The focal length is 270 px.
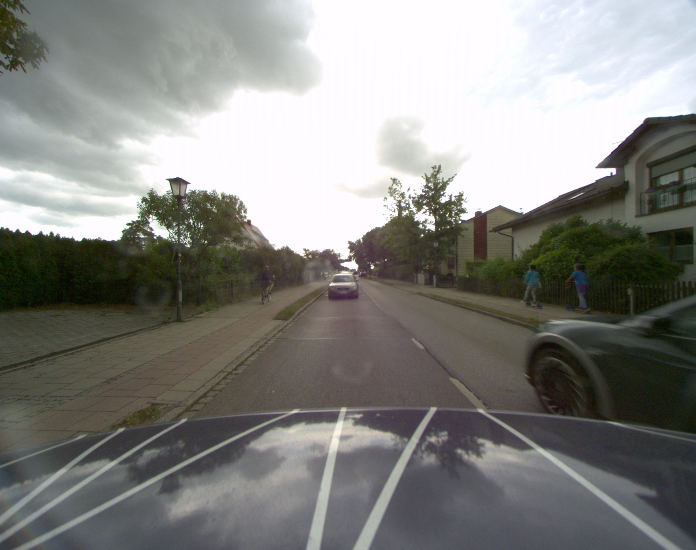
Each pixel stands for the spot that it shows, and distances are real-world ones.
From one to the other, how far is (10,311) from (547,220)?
2550 centimetres

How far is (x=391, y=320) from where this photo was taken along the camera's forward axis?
355 inches

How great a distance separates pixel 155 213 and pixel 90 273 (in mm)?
3638

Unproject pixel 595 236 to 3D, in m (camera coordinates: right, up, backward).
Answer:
(9.89, 1.56, -10.77)

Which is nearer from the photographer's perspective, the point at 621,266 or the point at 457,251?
the point at 621,266

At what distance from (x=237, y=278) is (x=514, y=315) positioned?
44.5ft

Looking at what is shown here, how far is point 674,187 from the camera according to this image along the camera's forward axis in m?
9.73

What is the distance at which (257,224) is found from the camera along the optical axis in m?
51.5

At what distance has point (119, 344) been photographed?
19.3 feet

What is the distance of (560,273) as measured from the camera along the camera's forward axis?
9.98 m

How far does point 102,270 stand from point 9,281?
239 centimetres

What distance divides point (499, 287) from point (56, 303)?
19996mm

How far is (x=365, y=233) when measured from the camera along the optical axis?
72.5m

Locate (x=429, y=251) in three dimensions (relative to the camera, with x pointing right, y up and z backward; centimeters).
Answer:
(883, 255, -2892)

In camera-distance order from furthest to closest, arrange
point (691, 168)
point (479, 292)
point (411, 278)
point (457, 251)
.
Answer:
point (411, 278), point (457, 251), point (479, 292), point (691, 168)

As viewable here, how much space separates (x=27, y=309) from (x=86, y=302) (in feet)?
5.03

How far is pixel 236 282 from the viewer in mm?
14535

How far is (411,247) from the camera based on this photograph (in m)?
30.2

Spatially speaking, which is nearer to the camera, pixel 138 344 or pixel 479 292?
pixel 138 344

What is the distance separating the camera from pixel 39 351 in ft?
17.1

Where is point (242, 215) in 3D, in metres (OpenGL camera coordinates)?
(-21.73, 12.36, -54.52)

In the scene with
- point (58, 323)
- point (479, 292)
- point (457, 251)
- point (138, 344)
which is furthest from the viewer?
point (457, 251)

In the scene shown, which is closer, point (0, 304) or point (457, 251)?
point (0, 304)
